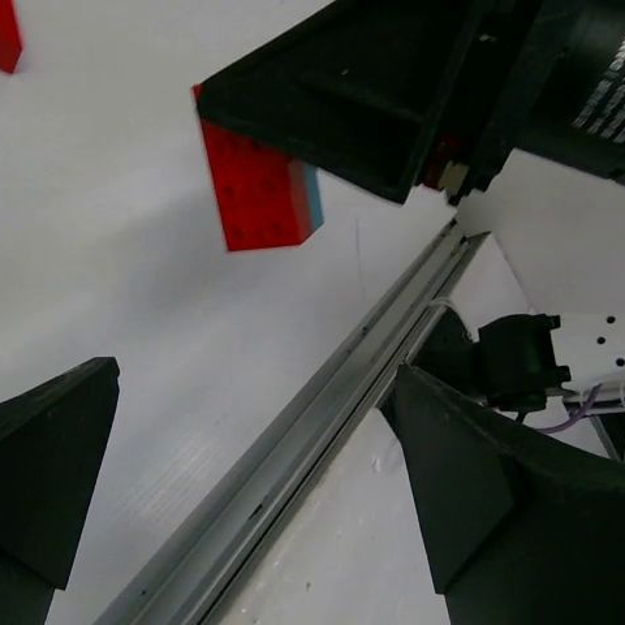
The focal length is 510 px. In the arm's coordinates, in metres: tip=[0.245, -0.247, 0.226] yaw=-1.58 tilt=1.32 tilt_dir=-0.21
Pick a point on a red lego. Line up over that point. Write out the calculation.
Red lego: pixel (0, 46)
Going straight down, the gripper lands at: (39, 442)
Offset right in the picture ≈ -0.074 m
Offset up in the picture ≈ 0.241 m
Picture right, in the arm's axes = (cos(yaw), sin(yaw)) = (cos(-1.58), sin(-1.58)) = (-0.009, -1.000)
Picture up, in the arm's axes = (-sin(yaw), cos(yaw)) = (1.000, -0.009)
Move = offset right × picture right + offset up × picture up = -0.074 × (-0.009, -1.000) + 0.241 × (1.000, -0.009) = (0.242, 0.072) m
Goal = tip + move = (0.245, -0.247) + (0.242, 0.072) = (0.487, -0.175) m
Distance to move = √(0.242² + 0.072²) = 0.252 m
Already lined up (within 0.02 m)? 0.252 ≥ 0.02, so no
